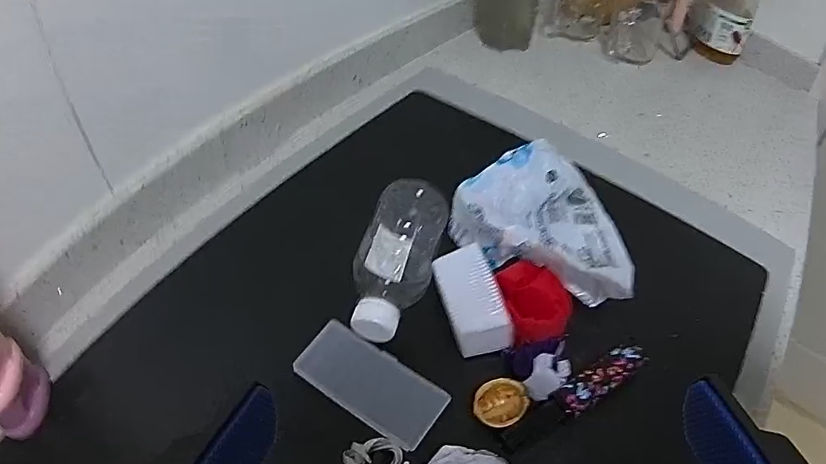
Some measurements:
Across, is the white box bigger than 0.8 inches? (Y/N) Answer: Y.
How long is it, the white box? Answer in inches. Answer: That's around 3.0 inches.
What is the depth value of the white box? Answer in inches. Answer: Its depth is about 13.4 inches.
